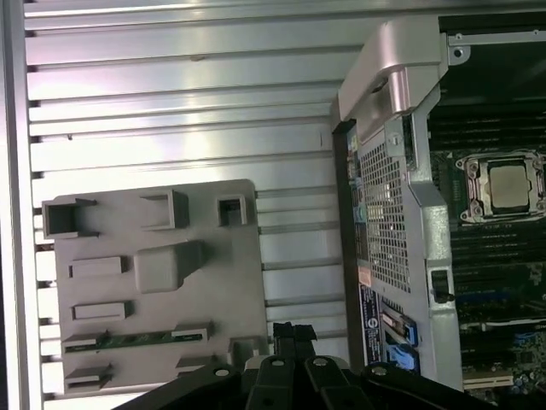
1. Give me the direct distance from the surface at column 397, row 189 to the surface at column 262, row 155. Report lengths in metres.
0.175 metres.
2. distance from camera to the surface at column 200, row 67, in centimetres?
37.7 centimetres.
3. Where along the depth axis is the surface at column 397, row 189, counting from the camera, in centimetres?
23.8 centimetres.
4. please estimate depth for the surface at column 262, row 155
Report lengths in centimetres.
37.5 centimetres.
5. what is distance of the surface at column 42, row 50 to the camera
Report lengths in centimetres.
37.4 centimetres.
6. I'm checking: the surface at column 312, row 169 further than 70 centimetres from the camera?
No.
